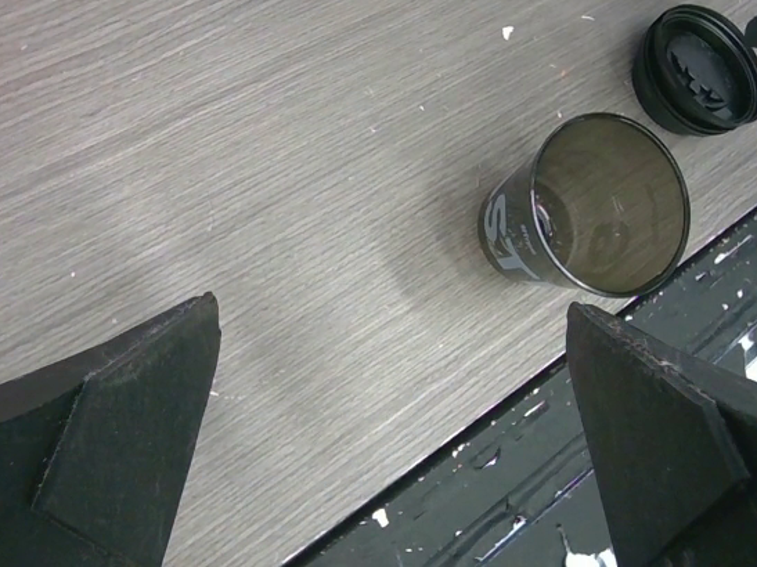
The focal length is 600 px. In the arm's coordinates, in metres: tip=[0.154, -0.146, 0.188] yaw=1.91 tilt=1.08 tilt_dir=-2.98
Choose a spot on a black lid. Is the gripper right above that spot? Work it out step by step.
Black lid: pixel (700, 82)
Going straight down, the gripper lands at: (293, 328)
Error right in the image ≈ 0.268 m
Error up in the image ≈ 0.167 m
Image right, in the arm's axes = (cos(yaw), sin(yaw)) = (cos(1.91), sin(1.91)) = (-0.333, 0.943)
Image up, in the arm's axes = (-sin(yaw), cos(yaw)) = (-0.943, -0.333)
Move = error right × image right + error up × image up = 0.268 × (-0.333, 0.943) + 0.167 × (-0.943, -0.333) = (-0.247, 0.197) m
New position = tip + move = (0.154, -0.146) + (-0.247, 0.197) = (-0.093, 0.051) m
Distance to move = √((-0.247)² + 0.197²) = 0.316 m
Lined up (within 0.02 m)? 0.316 ≥ 0.02, so no
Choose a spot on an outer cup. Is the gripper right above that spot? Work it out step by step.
Outer cup: pixel (586, 215)
Going straight down, the gripper lands at: (293, 328)
Error right in the image ≈ 0.166 m
Error up in the image ≈ 0.067 m
Image right, in the arm's axes = (cos(yaw), sin(yaw)) = (cos(1.91), sin(1.91)) = (-0.333, 0.943)
Image up, in the arm's axes = (-sin(yaw), cos(yaw)) = (-0.943, -0.333)
Move = error right × image right + error up × image up = 0.166 × (-0.333, 0.943) + 0.067 × (-0.943, -0.333) = (-0.118, 0.134) m
New position = tip + move = (0.154, -0.146) + (-0.118, 0.134) = (0.036, -0.012) m
Distance to move = √((-0.118)² + 0.134²) = 0.179 m
Lined up (within 0.02 m)? 0.179 ≥ 0.02, so no
